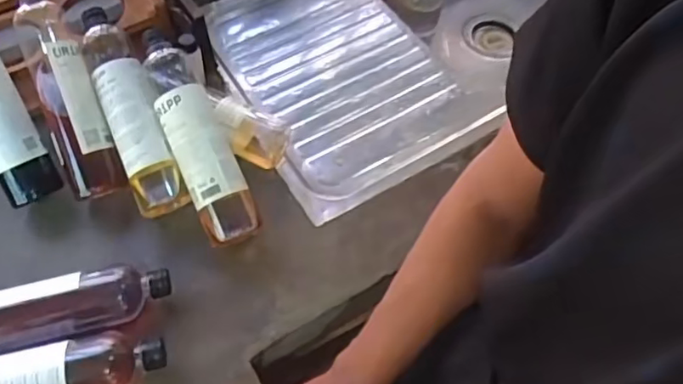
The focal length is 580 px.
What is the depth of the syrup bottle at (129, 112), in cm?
71.8
